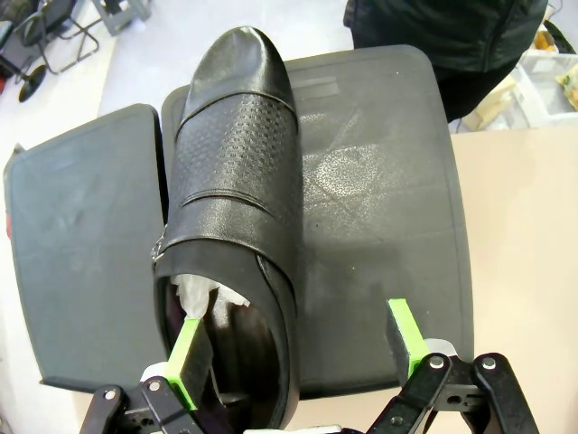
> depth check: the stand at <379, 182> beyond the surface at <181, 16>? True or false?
false
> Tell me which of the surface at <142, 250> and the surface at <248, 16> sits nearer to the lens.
the surface at <142, 250>
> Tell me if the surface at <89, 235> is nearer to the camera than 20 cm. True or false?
false
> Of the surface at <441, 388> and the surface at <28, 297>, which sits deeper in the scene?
the surface at <28, 297>
